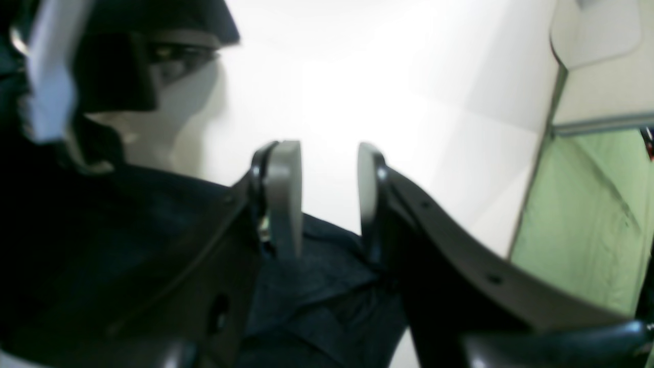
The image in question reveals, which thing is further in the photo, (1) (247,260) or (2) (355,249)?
(2) (355,249)

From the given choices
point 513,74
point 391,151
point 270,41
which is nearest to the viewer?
point 270,41

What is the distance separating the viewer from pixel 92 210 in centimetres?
15.3

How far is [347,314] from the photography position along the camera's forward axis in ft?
0.745

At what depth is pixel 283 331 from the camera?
200mm

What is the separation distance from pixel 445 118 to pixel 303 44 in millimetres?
165

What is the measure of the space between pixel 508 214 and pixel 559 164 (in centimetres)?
10.5

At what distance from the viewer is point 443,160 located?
293mm

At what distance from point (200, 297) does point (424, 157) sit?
10.12 inches

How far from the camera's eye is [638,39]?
1.089 feet

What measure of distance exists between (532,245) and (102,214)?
1.368ft

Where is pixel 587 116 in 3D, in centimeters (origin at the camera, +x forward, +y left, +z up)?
(32.7, -30.8, 8.0)

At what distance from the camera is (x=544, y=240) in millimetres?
350

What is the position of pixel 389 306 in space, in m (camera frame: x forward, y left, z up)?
(0.243, -0.053, -0.107)

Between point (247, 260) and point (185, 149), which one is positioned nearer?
point (247, 260)

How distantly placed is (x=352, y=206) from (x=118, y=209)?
0.539 feet

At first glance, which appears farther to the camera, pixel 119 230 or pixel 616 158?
pixel 616 158

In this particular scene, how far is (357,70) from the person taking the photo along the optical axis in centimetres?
24.0

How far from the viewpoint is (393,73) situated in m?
0.258

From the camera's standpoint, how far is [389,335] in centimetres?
24.2

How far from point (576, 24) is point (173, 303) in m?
0.588

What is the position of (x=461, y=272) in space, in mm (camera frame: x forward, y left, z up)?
(56, -27, -18)

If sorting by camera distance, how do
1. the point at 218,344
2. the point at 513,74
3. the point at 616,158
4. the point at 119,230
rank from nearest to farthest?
the point at 218,344, the point at 119,230, the point at 513,74, the point at 616,158
